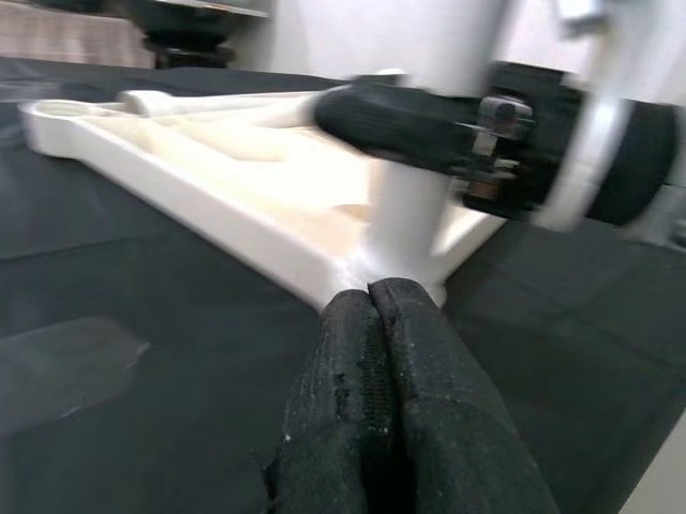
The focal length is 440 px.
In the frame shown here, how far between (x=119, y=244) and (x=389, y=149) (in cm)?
18.7

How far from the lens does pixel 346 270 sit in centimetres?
21.5

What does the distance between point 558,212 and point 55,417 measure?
0.200 meters

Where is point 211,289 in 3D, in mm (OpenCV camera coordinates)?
(-74, 19, 242)

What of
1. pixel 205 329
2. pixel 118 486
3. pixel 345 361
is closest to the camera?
pixel 345 361

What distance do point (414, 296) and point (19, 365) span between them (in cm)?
18.1

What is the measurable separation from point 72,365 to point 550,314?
276 mm

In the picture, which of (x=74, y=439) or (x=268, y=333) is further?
(x=268, y=333)

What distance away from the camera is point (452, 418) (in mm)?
58

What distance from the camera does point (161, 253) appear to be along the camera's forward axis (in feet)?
0.862

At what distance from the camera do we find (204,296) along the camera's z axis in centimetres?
23.5

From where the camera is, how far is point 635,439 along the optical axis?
216 millimetres

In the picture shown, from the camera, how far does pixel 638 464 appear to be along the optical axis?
0.657ft

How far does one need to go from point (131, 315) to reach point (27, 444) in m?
0.074

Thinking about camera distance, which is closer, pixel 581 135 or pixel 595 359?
pixel 581 135

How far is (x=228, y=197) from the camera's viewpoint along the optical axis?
266mm

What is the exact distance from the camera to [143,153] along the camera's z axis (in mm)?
307

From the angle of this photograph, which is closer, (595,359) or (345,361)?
(345,361)

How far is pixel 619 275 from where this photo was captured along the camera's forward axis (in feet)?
1.206

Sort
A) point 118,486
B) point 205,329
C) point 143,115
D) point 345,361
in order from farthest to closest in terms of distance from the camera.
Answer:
1. point 143,115
2. point 205,329
3. point 118,486
4. point 345,361

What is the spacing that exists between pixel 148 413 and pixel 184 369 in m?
0.026

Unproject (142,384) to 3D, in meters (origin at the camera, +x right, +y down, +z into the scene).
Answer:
(-0.084, 0.053, 0.179)

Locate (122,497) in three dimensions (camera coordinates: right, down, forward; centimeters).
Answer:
(-7.1, 7.7, 13.8)
